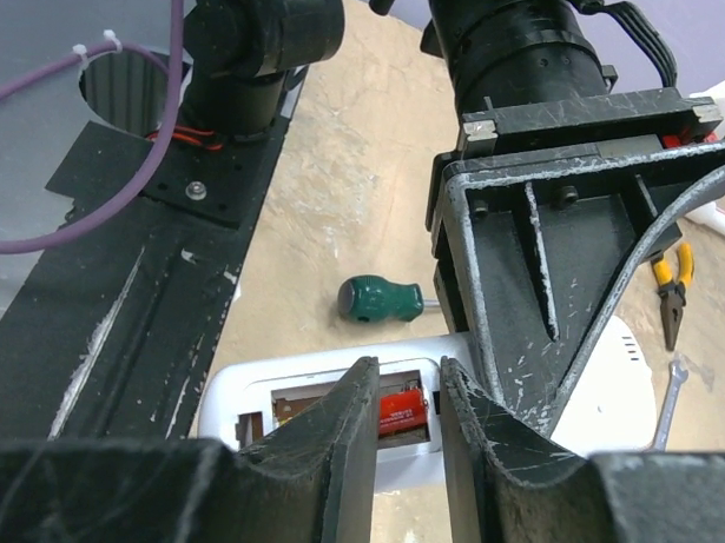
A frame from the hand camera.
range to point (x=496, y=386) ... 14.1cm
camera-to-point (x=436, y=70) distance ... 56.8cm
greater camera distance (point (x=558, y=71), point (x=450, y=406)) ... point (x=558, y=71)
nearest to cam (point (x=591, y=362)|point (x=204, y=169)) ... point (x=591, y=362)
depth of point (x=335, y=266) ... 38.3cm
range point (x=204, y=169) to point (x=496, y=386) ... 30.3cm
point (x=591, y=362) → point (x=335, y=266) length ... 25.2cm
